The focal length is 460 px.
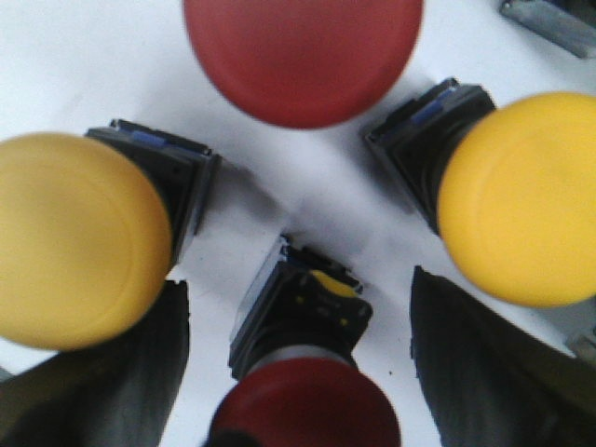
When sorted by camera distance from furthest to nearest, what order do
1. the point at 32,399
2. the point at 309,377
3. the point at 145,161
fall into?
the point at 145,161
the point at 309,377
the point at 32,399

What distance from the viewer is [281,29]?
2.80 inches

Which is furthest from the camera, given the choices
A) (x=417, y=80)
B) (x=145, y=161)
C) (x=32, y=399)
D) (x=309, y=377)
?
(x=417, y=80)

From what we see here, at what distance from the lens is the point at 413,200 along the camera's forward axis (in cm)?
12.6

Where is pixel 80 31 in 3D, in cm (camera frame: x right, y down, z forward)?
(-6.7, -5.2, 14.1)

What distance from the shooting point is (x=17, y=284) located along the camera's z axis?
0.254 ft

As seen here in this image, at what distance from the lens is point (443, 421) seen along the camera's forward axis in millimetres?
98

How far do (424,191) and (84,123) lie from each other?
10.8 centimetres

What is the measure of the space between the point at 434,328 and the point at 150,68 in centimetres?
11.2

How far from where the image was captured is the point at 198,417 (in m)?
0.172

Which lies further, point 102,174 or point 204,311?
point 204,311

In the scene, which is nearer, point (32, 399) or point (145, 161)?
point (32, 399)

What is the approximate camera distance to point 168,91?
0.478ft

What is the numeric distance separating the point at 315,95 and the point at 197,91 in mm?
83

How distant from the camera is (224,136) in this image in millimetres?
150

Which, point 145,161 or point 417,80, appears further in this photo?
point 417,80

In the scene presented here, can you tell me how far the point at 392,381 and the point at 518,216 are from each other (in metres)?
0.113

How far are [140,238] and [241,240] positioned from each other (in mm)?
81

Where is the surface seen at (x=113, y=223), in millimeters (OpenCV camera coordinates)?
(-31, 4, 76)

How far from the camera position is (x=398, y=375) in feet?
0.562

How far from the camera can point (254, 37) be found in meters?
0.071

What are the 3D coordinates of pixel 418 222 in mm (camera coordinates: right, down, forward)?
(41, 7, 158)

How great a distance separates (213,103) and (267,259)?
5.4 cm
